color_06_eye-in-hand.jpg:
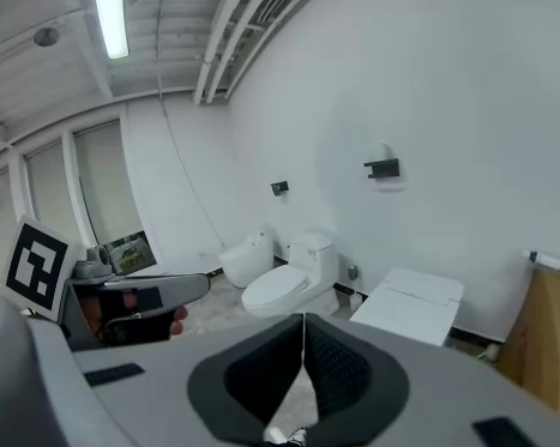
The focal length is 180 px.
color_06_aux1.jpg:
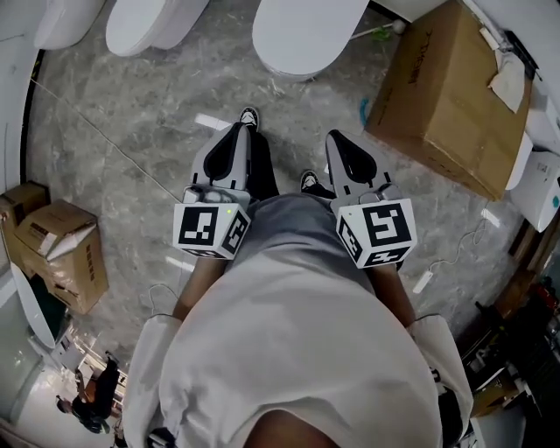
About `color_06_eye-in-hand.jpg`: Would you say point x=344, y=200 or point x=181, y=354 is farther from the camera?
point x=344, y=200
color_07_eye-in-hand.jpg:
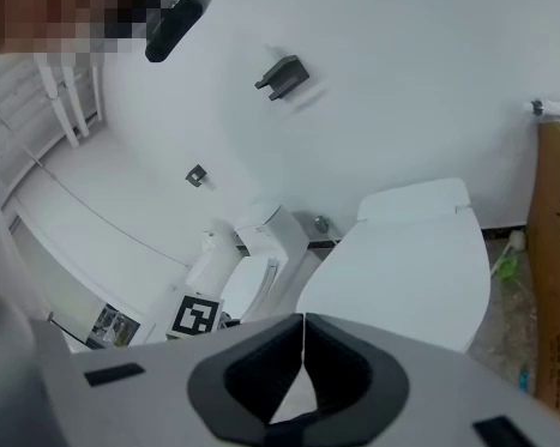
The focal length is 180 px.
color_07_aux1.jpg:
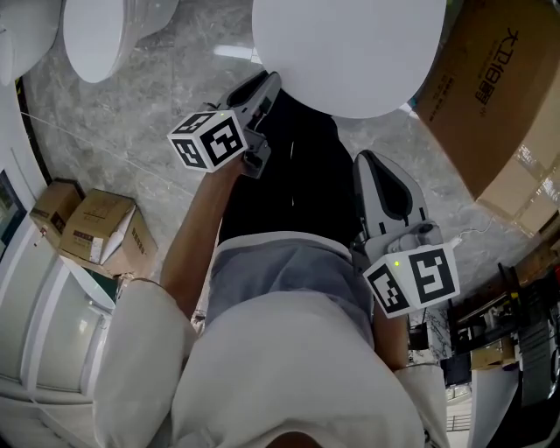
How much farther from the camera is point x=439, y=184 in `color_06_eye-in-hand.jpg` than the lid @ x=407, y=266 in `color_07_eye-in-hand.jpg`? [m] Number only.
0.26
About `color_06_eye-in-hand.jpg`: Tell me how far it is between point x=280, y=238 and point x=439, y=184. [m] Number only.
1.88
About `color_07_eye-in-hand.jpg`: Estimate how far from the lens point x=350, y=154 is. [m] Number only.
0.73
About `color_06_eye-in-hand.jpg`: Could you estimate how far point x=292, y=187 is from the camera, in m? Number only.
1.76
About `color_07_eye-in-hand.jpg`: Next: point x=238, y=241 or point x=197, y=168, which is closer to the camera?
point x=197, y=168
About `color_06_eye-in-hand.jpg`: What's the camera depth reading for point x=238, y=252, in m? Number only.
2.11
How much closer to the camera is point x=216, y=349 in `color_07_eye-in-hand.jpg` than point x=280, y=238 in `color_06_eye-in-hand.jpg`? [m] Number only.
2.28
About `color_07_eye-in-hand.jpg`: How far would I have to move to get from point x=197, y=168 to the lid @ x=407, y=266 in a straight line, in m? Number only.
1.55
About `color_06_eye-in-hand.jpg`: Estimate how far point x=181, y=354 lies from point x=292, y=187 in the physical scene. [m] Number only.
1.75
